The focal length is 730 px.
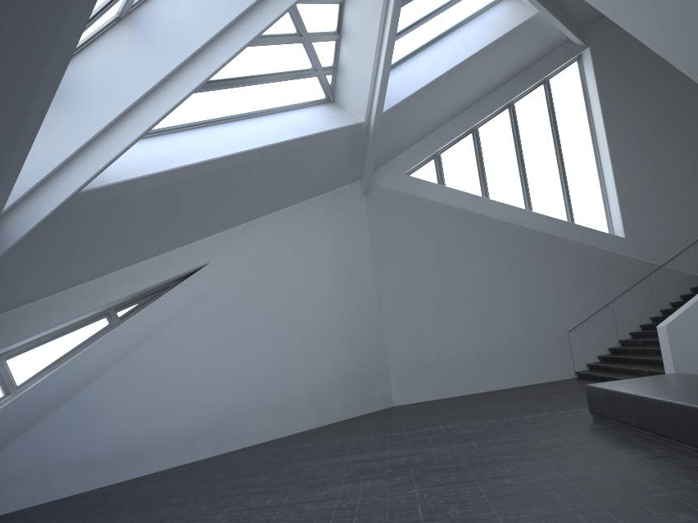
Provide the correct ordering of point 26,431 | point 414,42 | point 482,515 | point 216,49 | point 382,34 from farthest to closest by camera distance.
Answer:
point 414,42, point 382,34, point 216,49, point 26,431, point 482,515

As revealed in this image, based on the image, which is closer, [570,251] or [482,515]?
[482,515]

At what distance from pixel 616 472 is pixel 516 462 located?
1.49 meters

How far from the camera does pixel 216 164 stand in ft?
43.9

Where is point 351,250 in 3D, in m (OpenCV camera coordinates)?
(0.07, -0.27, 18.42)

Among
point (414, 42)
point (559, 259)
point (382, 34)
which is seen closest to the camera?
point (382, 34)

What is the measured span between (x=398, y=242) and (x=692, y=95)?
10734 mm

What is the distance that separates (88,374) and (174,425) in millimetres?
1926

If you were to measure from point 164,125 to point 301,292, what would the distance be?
505 centimetres

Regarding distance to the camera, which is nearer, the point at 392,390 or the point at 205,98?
the point at 205,98

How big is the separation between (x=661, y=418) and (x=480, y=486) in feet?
7.78

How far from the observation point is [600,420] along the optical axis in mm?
10952

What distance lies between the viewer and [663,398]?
843 centimetres

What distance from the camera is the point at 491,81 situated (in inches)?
798

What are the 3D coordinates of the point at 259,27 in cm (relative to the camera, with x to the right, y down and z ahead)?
(-143, -373, 1152)

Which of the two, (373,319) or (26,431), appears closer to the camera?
(26,431)

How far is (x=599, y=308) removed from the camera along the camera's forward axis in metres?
20.5

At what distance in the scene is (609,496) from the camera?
6553mm

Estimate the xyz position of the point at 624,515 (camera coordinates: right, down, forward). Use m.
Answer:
(2.22, 2.05, 5.88)

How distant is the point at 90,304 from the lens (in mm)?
12093

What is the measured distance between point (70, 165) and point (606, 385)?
837 cm

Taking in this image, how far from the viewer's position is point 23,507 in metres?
10.3

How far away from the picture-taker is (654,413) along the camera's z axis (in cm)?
856
